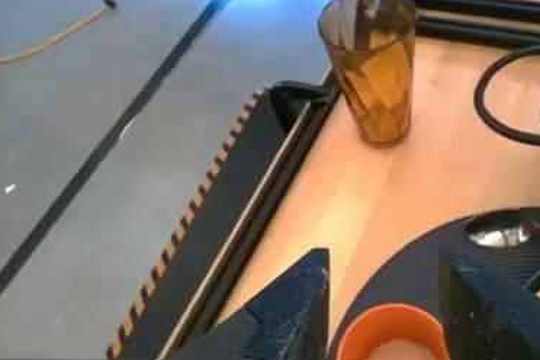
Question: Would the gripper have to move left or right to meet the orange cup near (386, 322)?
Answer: Right.

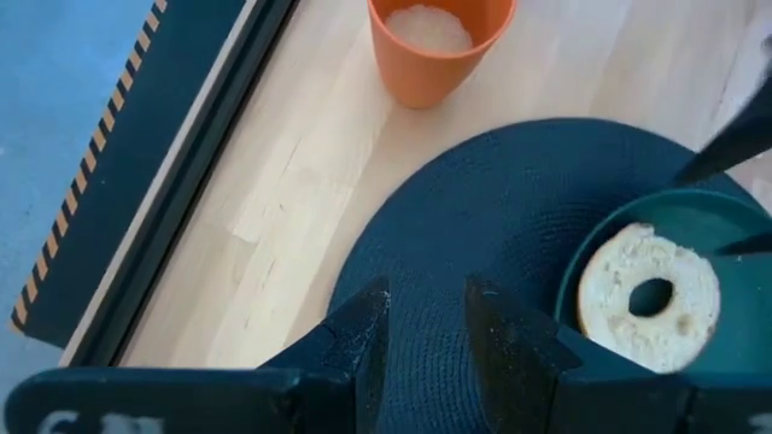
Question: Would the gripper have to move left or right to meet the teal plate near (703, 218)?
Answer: Right.

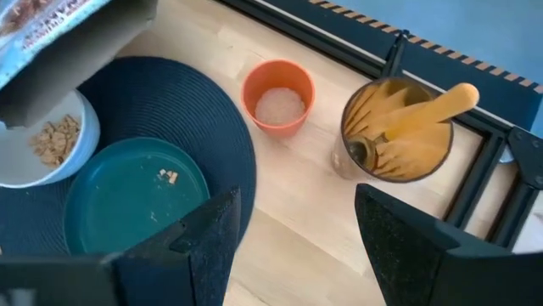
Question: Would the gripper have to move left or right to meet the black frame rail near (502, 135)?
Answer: Right.

